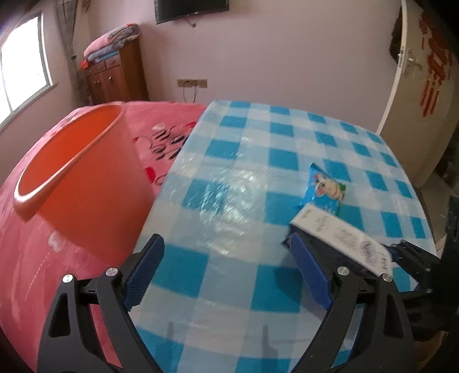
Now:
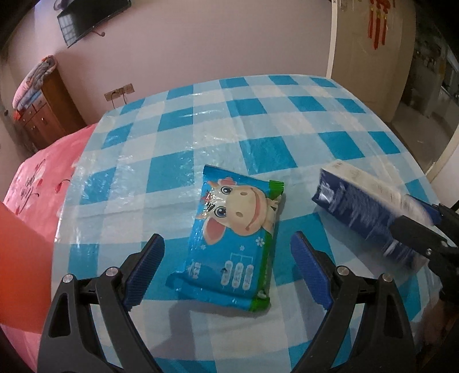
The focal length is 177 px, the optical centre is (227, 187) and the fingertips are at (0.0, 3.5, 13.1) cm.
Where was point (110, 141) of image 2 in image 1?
[227, 123]
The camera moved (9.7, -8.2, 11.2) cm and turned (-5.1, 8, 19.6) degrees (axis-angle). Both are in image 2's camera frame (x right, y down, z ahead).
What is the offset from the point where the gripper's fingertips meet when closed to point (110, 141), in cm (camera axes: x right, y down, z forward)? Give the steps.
In image 1: (227, 123)
Lens distortion: too large to triangulate
Depth by eye ≈ 24.5 cm
Right of the camera ≈ -19.9 cm
Down from the camera ≈ -7.8 cm
Offset = (right, down, depth) − fingertips = (-19.9, -7.8, 24.5) − (0.0, 3.5, 13.1) = (-19.9, -11.3, 11.4) cm
Would the fingertips close on that exact spot? no
